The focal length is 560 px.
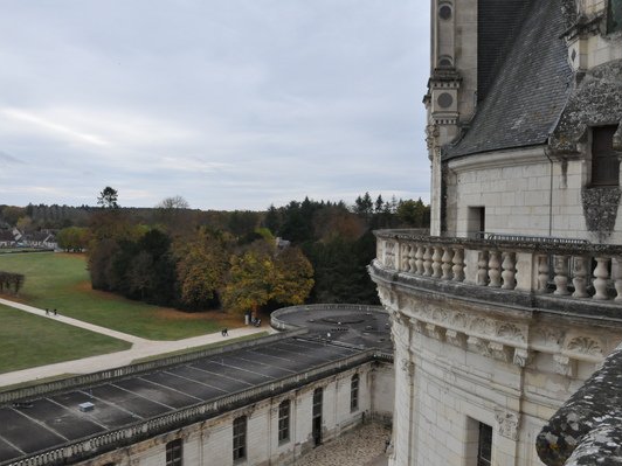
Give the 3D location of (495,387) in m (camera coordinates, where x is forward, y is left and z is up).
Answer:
(8.89, -2.90, -2.43)

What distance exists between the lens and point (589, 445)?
238 cm

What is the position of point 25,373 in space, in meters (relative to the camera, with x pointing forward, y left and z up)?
(38.23, 19.34, -9.49)

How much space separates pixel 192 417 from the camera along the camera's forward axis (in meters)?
23.0

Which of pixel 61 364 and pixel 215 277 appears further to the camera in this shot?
pixel 215 277

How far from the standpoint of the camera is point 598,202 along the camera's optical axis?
9459mm

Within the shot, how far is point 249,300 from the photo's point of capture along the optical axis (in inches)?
2277

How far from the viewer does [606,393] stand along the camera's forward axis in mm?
3123

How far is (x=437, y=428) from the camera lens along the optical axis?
411 inches

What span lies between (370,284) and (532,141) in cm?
5267

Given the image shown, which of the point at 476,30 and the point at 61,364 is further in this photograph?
the point at 61,364

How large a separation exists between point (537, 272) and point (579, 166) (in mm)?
3119

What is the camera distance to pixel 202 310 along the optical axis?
6634 cm

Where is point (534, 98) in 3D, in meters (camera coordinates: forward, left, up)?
(11.71, -4.65, 2.79)

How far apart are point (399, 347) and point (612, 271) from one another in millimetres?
5440

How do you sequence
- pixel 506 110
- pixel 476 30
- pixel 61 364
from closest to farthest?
pixel 506 110 → pixel 476 30 → pixel 61 364

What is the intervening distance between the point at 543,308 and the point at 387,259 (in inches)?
164

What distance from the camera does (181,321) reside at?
2361 inches

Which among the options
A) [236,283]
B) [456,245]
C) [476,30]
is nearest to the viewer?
[456,245]

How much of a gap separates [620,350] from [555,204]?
6.85 meters

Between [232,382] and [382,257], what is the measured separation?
1865 centimetres

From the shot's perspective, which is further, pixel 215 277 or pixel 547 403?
pixel 215 277

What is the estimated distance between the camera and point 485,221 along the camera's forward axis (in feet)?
38.6
